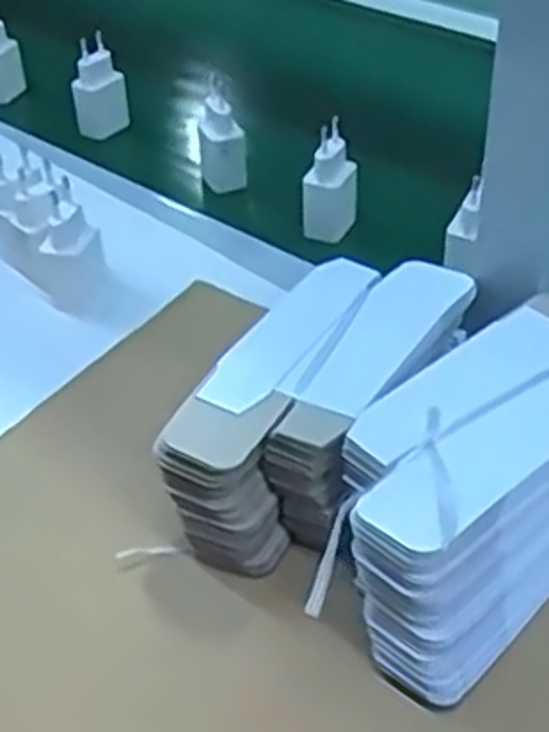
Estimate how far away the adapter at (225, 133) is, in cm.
74.8
